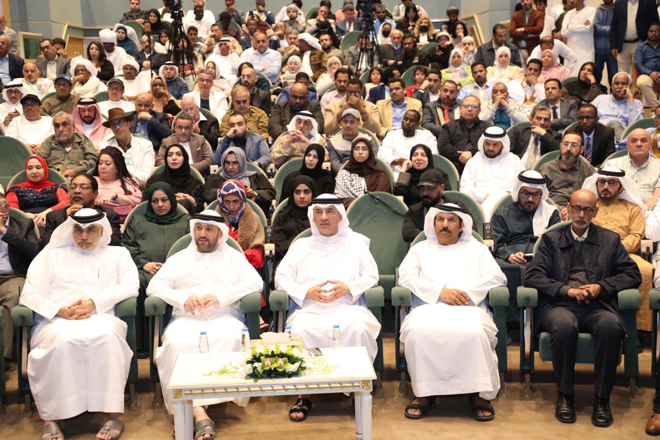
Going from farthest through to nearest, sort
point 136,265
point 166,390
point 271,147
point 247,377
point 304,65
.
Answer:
point 304,65
point 271,147
point 136,265
point 166,390
point 247,377

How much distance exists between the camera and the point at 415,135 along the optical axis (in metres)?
7.75

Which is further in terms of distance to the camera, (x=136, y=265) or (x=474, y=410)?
(x=136, y=265)

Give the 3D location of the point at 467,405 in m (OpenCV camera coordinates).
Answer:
(0.86, 1.15, 4.68)

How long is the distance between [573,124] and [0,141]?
219 inches

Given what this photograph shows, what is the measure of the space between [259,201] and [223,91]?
3600 mm

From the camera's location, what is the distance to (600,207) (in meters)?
5.54

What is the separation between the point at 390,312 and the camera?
19.7 feet

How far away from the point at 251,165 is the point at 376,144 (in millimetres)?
1565

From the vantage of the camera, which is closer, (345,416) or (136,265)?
(345,416)

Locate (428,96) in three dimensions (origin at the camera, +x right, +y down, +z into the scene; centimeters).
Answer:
(124, -155, 940)

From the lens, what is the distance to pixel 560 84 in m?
8.32

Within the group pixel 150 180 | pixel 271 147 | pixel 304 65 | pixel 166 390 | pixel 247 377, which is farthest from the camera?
pixel 304 65

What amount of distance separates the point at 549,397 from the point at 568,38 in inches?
307

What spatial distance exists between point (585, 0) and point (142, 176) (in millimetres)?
8354

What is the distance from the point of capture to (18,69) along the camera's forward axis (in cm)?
1066

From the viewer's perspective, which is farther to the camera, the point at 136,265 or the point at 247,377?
the point at 136,265

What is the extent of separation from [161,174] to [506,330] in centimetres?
327

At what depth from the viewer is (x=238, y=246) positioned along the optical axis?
16.9 feet

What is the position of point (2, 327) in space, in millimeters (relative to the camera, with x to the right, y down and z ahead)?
(-2010, 660, 4609)

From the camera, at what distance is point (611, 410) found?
14.8 ft

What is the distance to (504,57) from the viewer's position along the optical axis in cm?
1038

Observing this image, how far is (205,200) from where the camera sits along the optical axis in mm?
6297
